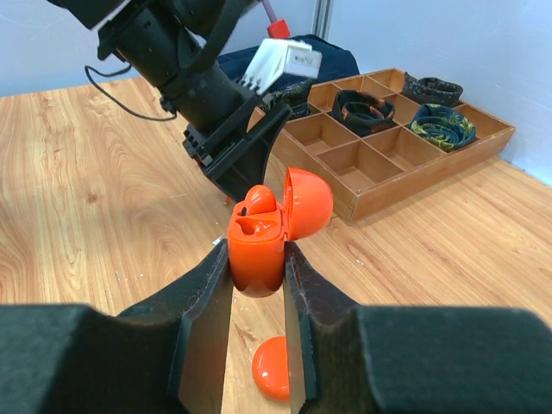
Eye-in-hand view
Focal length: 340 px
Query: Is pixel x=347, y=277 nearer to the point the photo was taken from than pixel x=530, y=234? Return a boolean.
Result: True
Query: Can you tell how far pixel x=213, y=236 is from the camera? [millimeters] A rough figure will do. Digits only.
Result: 383
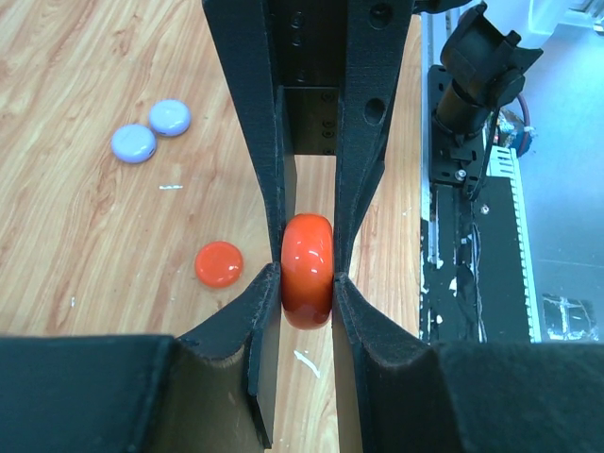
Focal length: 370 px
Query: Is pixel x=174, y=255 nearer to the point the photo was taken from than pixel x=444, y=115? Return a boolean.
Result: True
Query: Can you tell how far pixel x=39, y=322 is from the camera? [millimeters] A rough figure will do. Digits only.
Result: 355
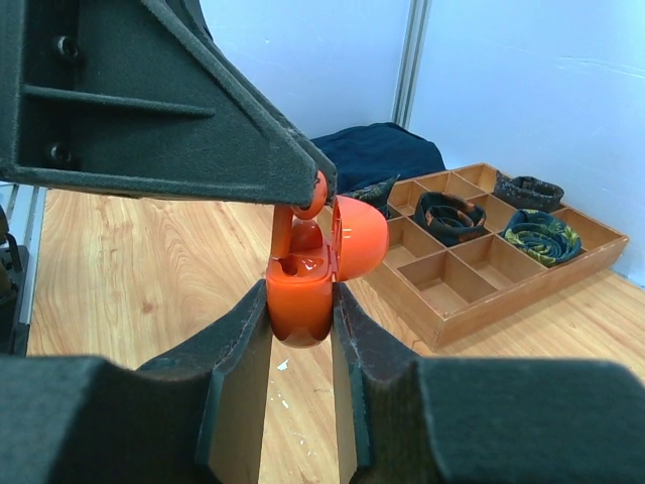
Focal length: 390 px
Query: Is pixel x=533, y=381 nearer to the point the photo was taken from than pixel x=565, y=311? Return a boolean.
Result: True
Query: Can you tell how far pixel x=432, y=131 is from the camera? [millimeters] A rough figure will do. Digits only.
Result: 849
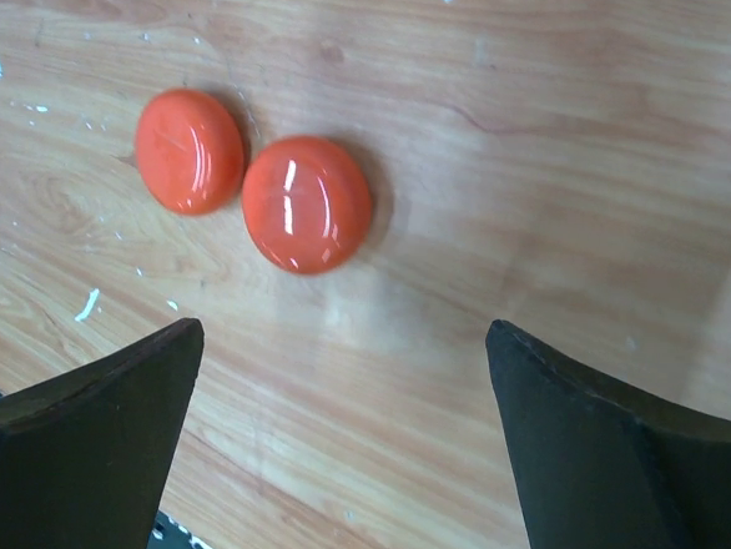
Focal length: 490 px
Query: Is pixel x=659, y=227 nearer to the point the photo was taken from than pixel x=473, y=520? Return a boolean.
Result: True
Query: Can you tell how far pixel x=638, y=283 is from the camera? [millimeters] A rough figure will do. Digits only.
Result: 138
